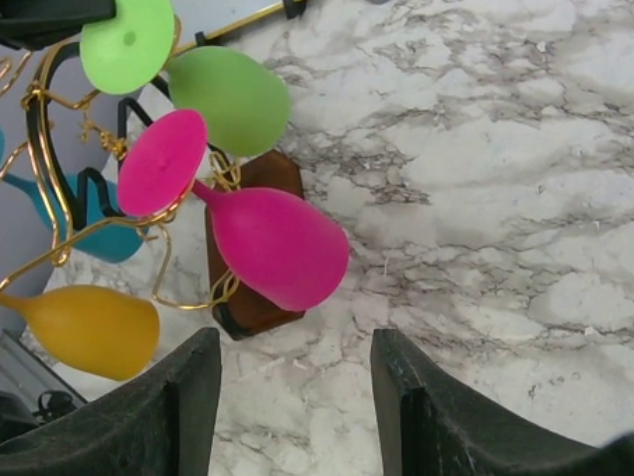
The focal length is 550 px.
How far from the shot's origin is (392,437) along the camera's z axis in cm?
11.1

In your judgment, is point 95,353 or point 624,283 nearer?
point 624,283

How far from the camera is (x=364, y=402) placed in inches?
19.95

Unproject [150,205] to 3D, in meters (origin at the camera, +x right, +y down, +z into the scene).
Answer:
(-0.099, -0.019, 0.329)

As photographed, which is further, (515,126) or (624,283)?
(515,126)

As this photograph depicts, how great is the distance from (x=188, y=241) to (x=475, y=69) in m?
0.40

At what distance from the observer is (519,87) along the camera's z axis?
1.760ft

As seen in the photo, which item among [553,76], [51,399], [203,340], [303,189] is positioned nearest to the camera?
[203,340]

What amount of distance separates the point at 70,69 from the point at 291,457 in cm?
64.8

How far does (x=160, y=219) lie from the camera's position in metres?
0.33

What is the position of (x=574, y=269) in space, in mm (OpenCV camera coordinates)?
(213, 26, 452)

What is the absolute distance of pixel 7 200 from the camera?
2.660 ft

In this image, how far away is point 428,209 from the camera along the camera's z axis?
54.3 cm

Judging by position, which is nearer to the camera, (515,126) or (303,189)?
(515,126)

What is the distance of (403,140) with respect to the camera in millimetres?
586

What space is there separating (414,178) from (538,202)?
0.412ft

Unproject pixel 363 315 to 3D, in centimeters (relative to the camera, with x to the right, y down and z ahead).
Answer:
(4.5, 7.7, 53.9)

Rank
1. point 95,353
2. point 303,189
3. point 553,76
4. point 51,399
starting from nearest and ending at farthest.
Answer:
point 95,353
point 553,76
point 303,189
point 51,399

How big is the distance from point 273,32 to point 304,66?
0.09 m

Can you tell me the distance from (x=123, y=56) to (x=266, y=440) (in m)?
0.38

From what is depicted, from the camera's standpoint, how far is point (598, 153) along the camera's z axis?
1.558 ft

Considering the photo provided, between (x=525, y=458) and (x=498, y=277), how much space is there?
1.453ft

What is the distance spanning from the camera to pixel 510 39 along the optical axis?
1.841ft
